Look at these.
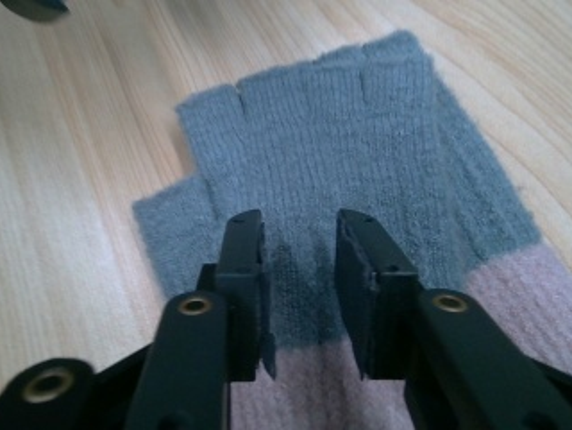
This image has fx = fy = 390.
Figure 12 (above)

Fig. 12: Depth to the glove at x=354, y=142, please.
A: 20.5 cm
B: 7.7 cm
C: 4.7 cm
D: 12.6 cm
D
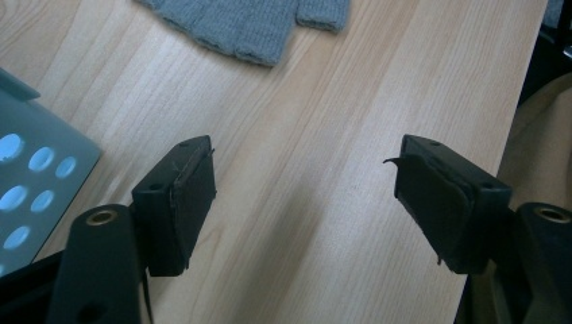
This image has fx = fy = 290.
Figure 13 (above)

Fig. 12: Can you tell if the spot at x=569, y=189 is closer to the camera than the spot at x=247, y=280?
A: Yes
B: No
B
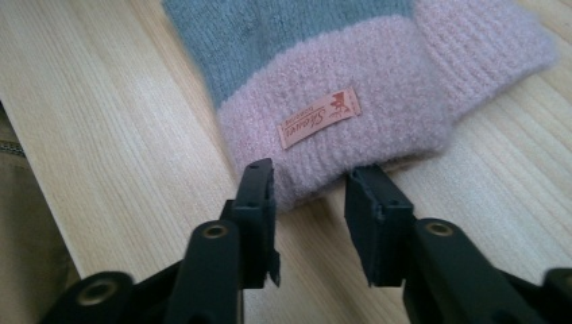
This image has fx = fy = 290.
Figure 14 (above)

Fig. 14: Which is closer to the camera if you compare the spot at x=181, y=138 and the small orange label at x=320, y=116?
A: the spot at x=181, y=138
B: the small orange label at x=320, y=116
B
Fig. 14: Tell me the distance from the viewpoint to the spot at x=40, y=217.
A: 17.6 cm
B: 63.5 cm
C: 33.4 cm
A
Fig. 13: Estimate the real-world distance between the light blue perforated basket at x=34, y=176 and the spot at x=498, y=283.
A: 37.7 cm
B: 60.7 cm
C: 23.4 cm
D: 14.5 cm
D
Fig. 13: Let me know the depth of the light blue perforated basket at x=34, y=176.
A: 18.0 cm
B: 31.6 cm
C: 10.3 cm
C
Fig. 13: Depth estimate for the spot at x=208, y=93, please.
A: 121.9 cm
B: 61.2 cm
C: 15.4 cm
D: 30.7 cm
C
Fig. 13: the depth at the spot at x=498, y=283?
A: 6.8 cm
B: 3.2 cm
A
